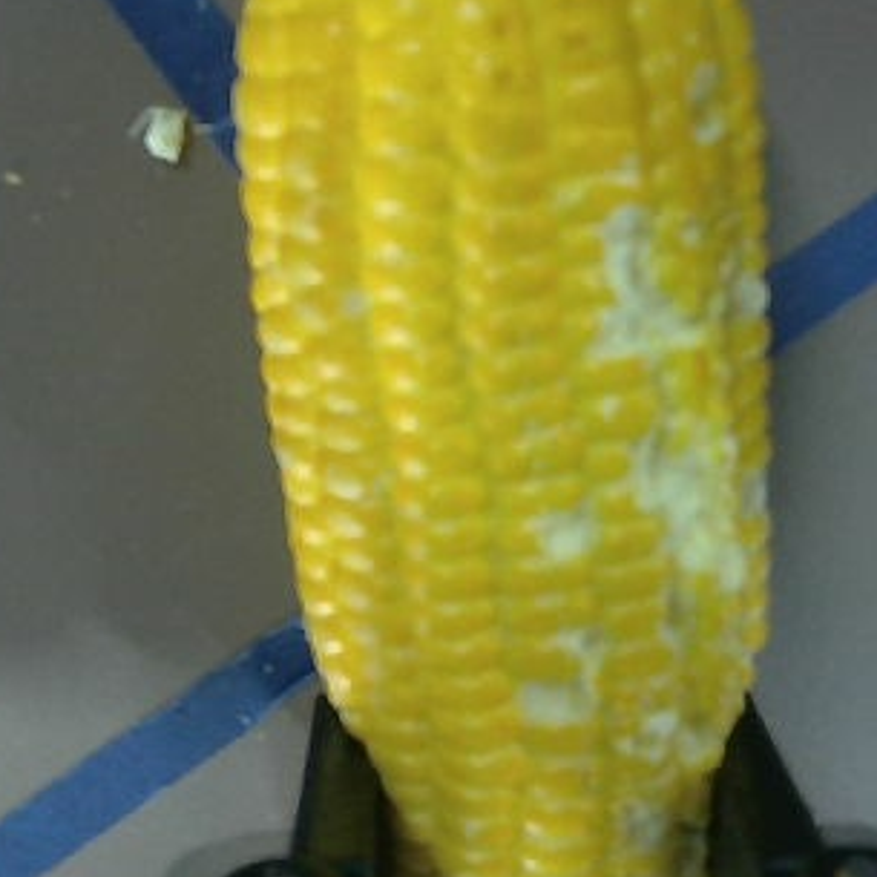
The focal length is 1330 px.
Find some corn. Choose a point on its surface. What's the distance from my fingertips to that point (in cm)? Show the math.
Where the fingertips would meet: at (531, 768), depth ≈ 16.0 cm
Corn: at (498, 84), depth ≈ 10.9 cm
Forward = object depth − fingertip depth = 10.9 − 16.0 = -5.1 cm
Right of the fingertips ≈ -0.7 cm
Down from the fingertips ≈ -7.4 cm
Distance = √(forward² + right² + down²) = √((-5.1)² + (-0.7)² + (-7.4)²) = 9.0 cm
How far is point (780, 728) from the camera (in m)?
0.182
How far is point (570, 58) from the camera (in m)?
0.109
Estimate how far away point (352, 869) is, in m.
0.120
